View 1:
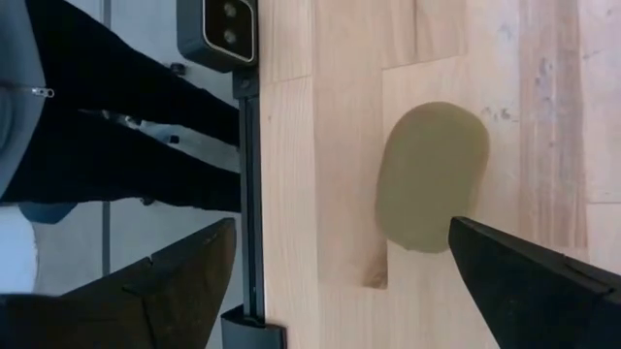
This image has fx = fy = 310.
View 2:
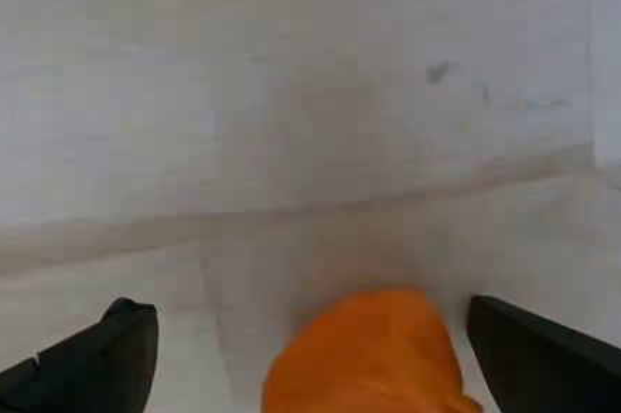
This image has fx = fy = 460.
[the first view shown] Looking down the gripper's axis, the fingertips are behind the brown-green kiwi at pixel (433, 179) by 3 centimetres.
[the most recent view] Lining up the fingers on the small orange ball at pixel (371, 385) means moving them 1 centimetre right and 0 centimetres down.
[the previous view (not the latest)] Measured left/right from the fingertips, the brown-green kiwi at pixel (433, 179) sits 4 centimetres right.
